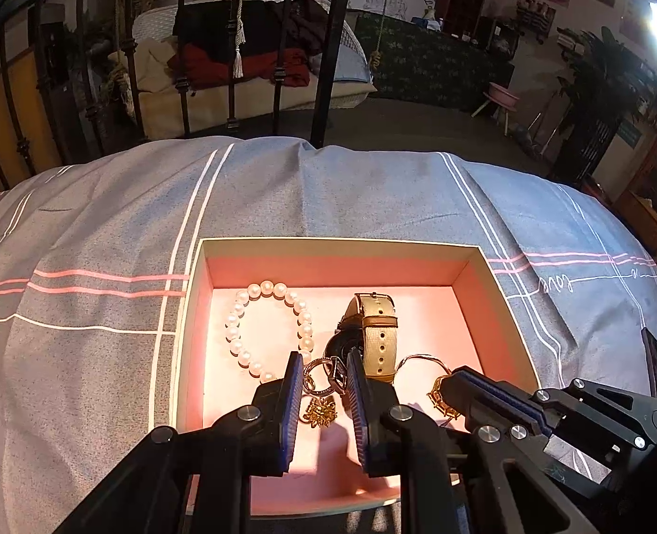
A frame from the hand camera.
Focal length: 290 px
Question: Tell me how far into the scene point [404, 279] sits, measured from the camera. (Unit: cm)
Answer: 21.5

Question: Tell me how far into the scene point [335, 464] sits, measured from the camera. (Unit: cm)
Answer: 13.5

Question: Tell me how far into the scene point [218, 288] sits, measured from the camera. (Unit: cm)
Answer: 19.4

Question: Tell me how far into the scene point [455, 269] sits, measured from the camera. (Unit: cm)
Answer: 21.3

